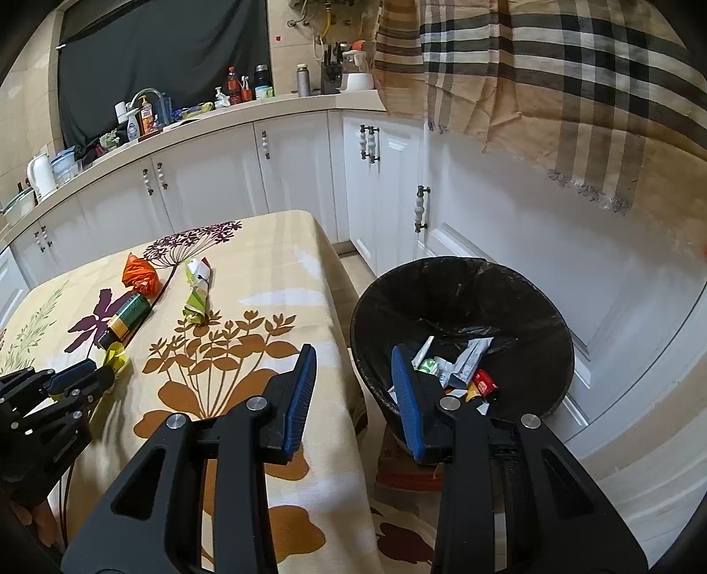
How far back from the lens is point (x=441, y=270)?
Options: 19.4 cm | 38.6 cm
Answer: 38.6 cm
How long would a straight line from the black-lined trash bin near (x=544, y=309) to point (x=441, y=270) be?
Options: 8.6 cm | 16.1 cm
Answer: 16.1 cm
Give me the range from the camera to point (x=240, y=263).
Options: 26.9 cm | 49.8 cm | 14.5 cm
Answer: 26.9 cm
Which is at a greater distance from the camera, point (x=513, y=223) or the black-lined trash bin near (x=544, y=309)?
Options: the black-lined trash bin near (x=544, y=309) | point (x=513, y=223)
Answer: point (x=513, y=223)
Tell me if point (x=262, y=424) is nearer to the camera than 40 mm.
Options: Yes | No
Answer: No
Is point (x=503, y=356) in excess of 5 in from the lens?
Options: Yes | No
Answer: Yes
